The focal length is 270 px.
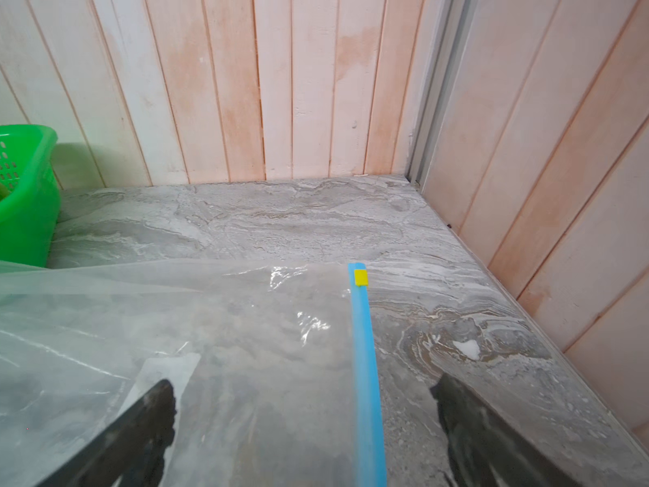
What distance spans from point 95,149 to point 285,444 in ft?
1.628

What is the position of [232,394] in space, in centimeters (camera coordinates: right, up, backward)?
(-7.2, -10.9, -20.8)

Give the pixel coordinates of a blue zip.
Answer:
(362, 358)

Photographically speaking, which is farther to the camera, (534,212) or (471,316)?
(534,212)

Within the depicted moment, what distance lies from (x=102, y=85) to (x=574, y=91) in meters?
0.583

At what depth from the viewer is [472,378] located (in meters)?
0.230

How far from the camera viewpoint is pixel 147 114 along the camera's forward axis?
1.339 feet

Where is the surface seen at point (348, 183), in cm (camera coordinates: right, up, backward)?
(3.9, 9.7, -47.6)

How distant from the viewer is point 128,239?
0.338m

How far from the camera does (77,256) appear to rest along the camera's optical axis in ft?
1.018

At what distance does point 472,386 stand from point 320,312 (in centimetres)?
13.7

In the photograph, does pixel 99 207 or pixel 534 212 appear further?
pixel 99 207

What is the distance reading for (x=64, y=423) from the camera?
18.5cm

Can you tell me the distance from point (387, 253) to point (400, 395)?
0.160 metres

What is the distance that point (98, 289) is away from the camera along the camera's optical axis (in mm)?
277

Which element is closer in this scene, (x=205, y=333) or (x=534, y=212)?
(x=205, y=333)

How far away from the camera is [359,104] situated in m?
0.448

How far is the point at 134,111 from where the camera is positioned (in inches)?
15.84
